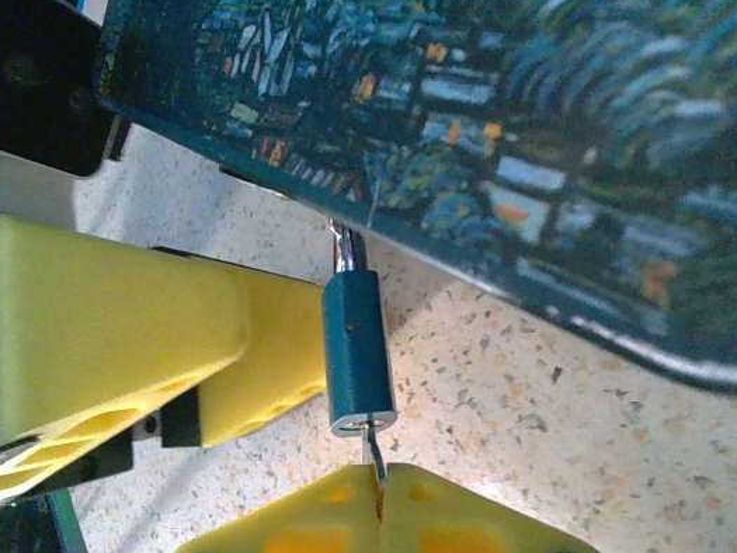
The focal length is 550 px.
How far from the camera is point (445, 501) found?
7.5 cm

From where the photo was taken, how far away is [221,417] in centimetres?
15.8

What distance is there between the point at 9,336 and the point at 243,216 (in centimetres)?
15.6

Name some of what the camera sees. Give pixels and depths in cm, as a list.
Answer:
- padlock (358, 355): 9.3 cm

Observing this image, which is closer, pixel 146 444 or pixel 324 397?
pixel 324 397

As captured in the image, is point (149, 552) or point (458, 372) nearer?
point (458, 372)

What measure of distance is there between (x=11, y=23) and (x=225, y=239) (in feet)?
0.383

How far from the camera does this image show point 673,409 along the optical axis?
10.1 cm

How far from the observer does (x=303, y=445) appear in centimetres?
18.0

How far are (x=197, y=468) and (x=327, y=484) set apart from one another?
0.172 metres

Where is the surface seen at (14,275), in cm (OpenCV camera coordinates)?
(-5.2, 0.0, 8.0)

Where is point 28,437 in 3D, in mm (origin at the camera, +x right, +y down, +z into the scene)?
(-50, 23, 79)

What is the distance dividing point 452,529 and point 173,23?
0.104 meters

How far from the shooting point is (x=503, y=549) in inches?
2.59

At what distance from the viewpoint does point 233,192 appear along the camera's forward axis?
24.0cm

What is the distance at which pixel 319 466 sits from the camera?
0.173 m

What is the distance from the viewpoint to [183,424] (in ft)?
0.533

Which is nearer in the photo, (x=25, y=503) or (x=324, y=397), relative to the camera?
(x=324, y=397)
